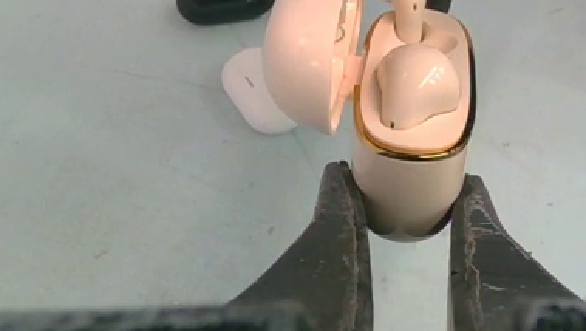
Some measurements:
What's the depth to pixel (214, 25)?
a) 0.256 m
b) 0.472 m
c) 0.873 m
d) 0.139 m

b

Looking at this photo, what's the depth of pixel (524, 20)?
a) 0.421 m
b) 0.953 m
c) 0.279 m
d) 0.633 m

a

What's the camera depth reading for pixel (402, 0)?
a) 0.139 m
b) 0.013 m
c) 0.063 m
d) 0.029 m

a

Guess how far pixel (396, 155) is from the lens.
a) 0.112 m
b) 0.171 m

a

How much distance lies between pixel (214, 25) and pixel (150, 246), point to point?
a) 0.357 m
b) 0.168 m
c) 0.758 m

b

